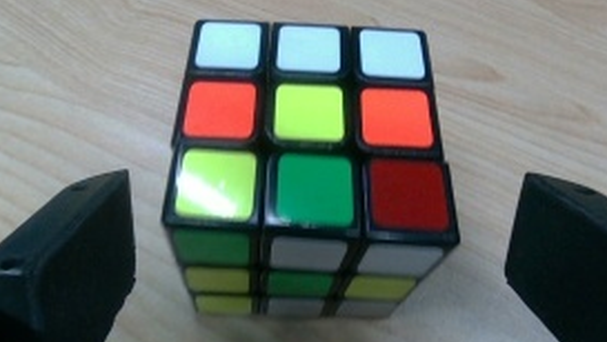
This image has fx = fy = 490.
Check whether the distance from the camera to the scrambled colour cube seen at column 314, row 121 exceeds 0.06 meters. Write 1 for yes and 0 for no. 1
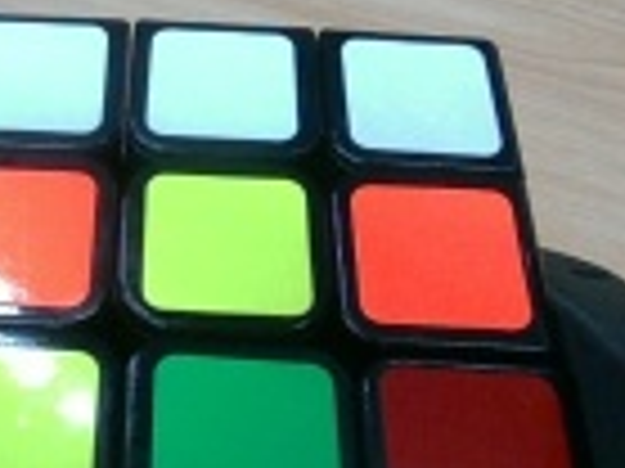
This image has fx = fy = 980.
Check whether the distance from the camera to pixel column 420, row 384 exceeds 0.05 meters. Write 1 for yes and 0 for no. 1
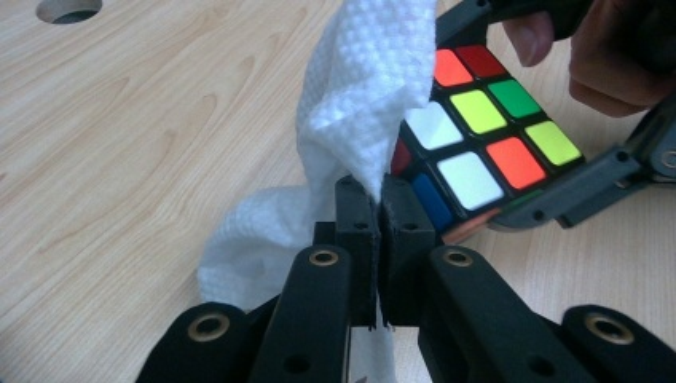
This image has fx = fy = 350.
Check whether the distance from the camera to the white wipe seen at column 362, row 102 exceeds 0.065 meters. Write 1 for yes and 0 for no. 1
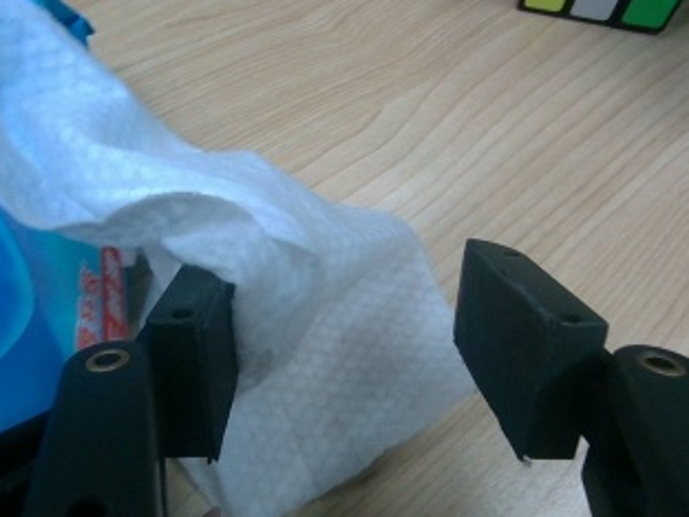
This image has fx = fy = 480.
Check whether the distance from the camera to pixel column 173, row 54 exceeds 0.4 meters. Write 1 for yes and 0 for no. 0
